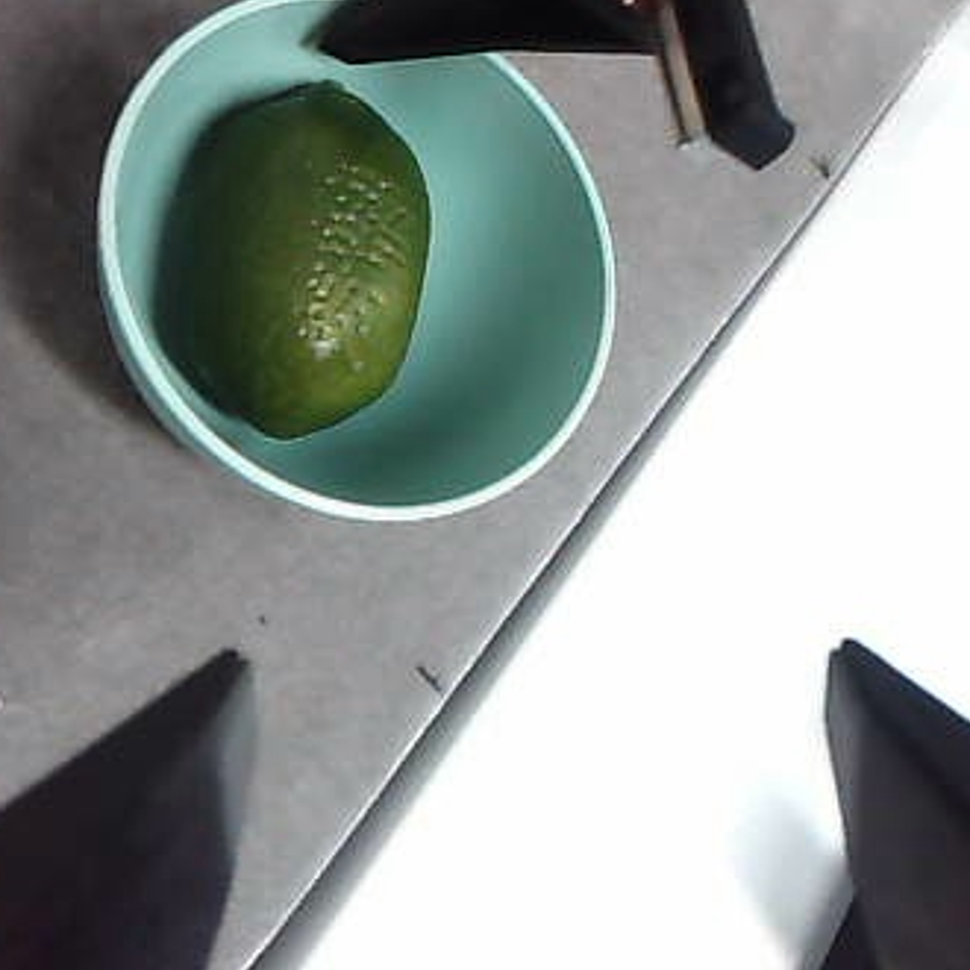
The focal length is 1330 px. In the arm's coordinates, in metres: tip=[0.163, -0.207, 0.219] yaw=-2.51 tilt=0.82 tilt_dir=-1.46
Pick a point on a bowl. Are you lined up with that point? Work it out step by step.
Bowl: pixel (501, 374)
Going straight down, the gripper lands at: (122, 764)
Offset right in the image ≈ 0.076 m
Offset up in the image ≈ 0.090 m
Image right, in the arm's axes = (cos(yaw), sin(yaw)) = (cos(-2.51), sin(-2.51)) = (-0.807, -0.590)
Image up, in the arm's axes = (-sin(yaw), cos(yaw)) = (0.590, -0.807)
Move = offset right × image right + offset up × image up = 0.076 × (-0.807, -0.590) + 0.090 × (0.590, -0.807) = (-0.008, -0.117) m
Goal = tip + move = (0.163, -0.207) + (-0.008, -0.117) = (0.155, -0.324) m
Length of the move = √((-0.008)² + (-0.117)²) = 0.117 m
Lined up (within 0.02 m)? 0.117 ≥ 0.02, so no
